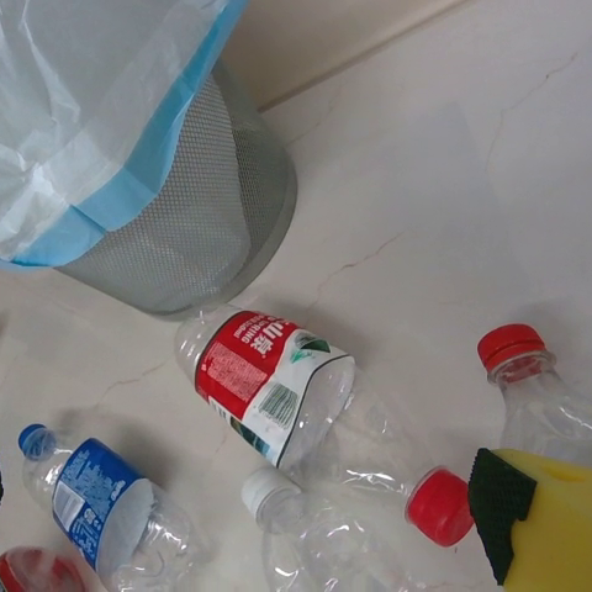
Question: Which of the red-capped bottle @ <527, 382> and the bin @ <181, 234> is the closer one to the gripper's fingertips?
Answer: The red-capped bottle

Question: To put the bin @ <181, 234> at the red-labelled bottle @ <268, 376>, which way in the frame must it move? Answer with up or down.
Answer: Down

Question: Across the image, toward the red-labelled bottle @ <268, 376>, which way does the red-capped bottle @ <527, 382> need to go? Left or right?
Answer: Left

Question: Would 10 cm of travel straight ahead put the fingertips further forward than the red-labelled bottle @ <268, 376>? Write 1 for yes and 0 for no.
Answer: 0

